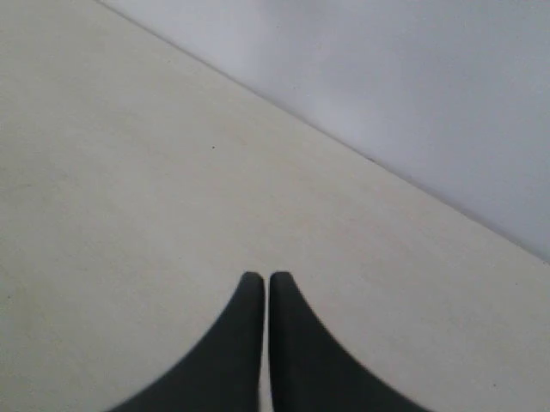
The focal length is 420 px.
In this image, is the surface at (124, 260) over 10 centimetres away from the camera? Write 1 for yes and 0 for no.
1
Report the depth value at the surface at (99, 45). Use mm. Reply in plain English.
Along the camera's viewing axis, the surface at (99, 45) is 627 millimetres out.
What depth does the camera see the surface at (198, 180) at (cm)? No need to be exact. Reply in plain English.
The camera is separated from the surface at (198, 180) by 45 centimetres.
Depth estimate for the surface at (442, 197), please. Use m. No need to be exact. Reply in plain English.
The camera sees the surface at (442, 197) at a depth of 0.50 metres.
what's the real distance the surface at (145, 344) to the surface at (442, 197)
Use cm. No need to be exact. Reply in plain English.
The surface at (145, 344) and the surface at (442, 197) sit about 36 centimetres from each other.
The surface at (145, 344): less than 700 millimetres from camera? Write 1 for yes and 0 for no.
1
